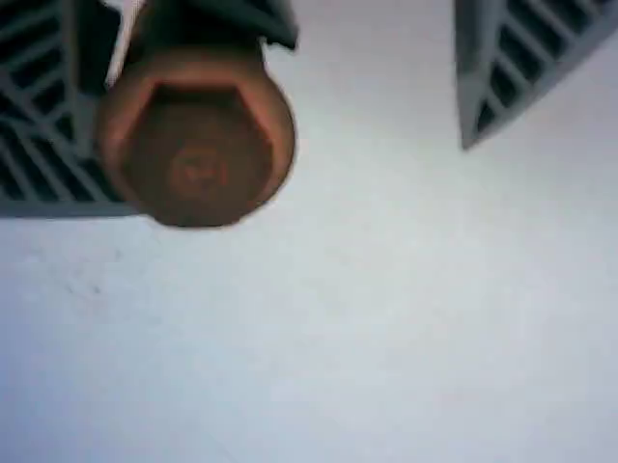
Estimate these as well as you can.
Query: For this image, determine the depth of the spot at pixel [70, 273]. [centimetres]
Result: 16.8
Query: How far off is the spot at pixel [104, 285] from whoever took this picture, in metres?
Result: 0.171
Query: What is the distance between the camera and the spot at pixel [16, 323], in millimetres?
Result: 156
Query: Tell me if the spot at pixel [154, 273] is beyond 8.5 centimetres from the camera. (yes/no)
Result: yes
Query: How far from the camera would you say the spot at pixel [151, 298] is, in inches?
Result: 6.9
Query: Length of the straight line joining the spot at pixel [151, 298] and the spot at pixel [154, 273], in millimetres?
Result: 10
